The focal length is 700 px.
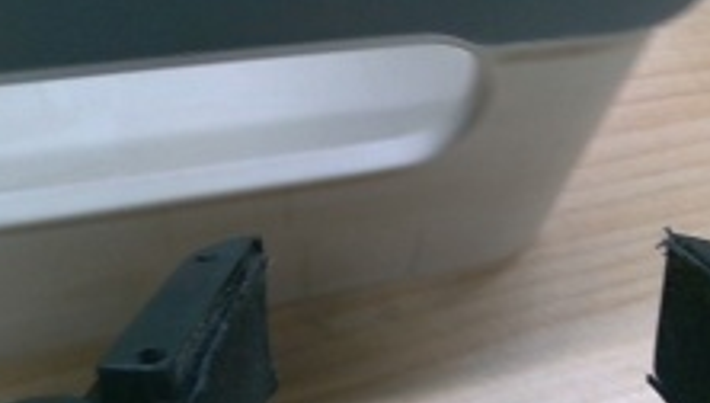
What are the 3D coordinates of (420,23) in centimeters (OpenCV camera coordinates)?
(0.9, -2.4, 9.6)

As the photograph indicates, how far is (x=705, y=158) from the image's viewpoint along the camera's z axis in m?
0.202

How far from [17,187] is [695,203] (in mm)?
180

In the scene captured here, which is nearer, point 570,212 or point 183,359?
point 183,359

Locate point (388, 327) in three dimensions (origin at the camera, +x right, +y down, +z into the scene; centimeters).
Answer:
(0.8, 2.9, 15.7)

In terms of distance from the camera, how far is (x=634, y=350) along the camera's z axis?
15.7cm

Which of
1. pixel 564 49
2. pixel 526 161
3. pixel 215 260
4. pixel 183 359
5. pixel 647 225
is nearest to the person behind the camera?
pixel 183 359

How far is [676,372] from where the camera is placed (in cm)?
9.2

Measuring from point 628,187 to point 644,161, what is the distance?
13mm

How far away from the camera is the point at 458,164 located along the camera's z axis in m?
0.131

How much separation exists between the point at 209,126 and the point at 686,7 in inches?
5.00

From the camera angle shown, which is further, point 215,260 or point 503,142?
point 503,142

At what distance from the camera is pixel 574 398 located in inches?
5.82

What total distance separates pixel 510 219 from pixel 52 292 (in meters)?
0.095

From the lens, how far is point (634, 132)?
208mm

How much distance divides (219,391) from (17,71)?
4.5 cm

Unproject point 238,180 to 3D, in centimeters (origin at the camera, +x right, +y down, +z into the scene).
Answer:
(-1.9, -0.3, 11.8)

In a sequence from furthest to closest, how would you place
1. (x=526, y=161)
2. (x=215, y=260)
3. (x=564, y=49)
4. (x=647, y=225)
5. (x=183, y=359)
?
(x=647, y=225) → (x=526, y=161) → (x=564, y=49) → (x=215, y=260) → (x=183, y=359)

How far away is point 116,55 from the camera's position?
3.46 inches

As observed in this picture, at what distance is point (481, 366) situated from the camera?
0.152m

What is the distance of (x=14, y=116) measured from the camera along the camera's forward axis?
19.2 cm

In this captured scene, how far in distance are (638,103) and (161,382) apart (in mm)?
190

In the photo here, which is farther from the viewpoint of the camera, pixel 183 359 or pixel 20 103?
pixel 20 103
